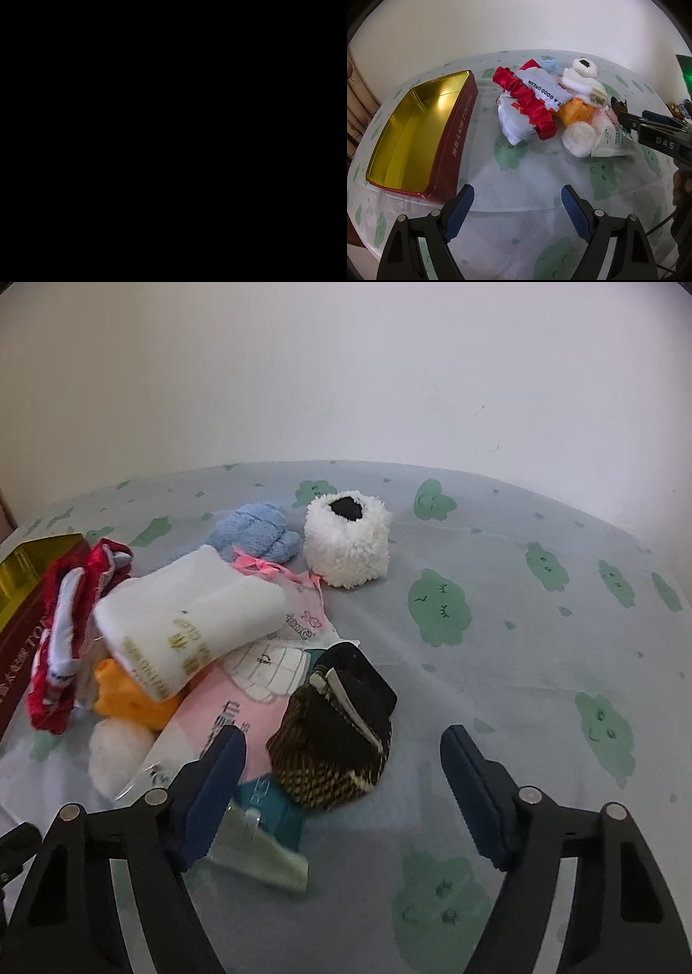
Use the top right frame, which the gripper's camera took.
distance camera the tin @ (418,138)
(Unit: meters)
Approximately 0.204 meters.
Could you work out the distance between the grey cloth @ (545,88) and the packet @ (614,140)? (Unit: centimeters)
Close to 11.0 centimeters.
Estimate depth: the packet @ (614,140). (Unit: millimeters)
I'd say 139 millimeters.
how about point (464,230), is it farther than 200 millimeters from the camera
no
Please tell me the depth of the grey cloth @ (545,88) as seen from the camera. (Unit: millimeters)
130 millimeters or so.
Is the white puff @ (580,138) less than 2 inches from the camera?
no
